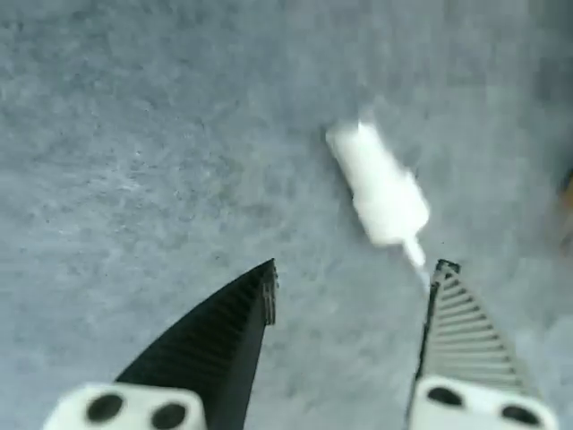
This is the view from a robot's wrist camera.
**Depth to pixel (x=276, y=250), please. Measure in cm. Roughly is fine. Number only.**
16

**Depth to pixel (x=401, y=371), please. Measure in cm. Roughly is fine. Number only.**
19

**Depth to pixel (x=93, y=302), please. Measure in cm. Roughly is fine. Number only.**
18

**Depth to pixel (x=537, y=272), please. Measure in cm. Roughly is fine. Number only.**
16

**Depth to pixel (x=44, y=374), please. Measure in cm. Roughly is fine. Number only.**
20

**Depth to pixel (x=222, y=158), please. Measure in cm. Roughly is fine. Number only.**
15

